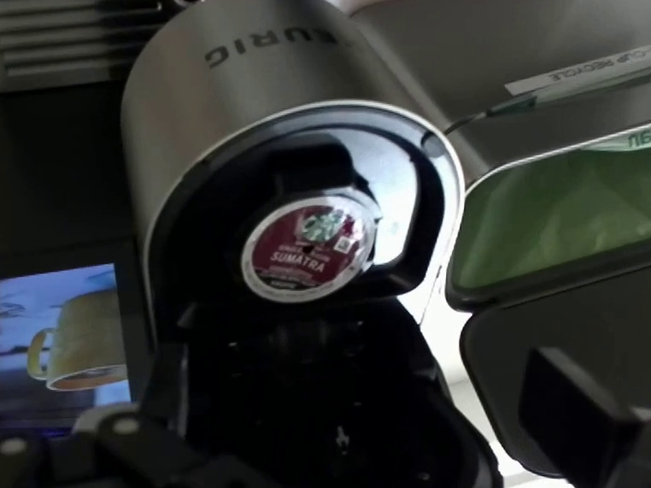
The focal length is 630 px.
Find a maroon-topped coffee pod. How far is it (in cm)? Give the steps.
Location: (313, 247)
Edges: (241, 269), (376, 229)
Span in the image = sqrt((376 - 241)^2 + (269 - 229)^2) = 141 px
Real span ≈ 5.1 cm
Distance = focal length * real span / span in the image = 630 * 5.1 / 141 = 22.8 cm
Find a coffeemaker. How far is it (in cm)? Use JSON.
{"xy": [240, 76], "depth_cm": 20.3}
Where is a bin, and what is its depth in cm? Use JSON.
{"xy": [607, 102], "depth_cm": 34.7}
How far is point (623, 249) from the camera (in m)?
0.413
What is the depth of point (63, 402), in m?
0.257
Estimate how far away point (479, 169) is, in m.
0.335
